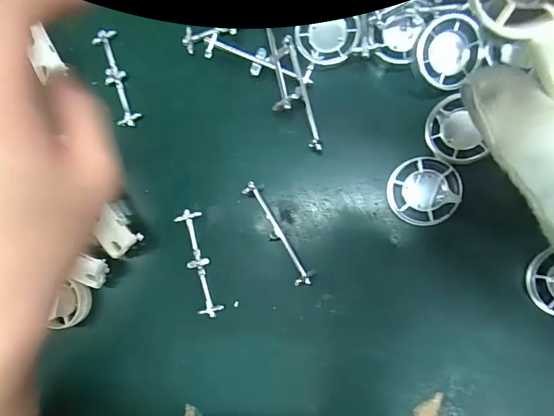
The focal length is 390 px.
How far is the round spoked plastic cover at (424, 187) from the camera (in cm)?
22.6
